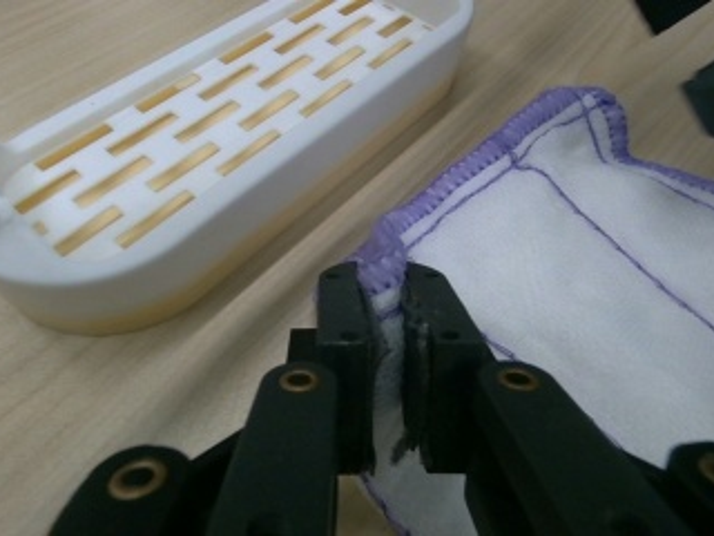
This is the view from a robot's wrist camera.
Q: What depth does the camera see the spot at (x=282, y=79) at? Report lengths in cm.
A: 14.9 centimeters
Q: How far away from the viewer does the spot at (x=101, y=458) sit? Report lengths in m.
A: 0.099 meters
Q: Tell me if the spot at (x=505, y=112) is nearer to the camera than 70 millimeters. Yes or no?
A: no
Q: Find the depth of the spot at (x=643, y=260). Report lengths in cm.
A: 11.3 centimeters
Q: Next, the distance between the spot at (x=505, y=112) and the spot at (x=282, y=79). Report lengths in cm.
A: 7.6 centimeters
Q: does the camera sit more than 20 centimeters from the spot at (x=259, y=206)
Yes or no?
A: no
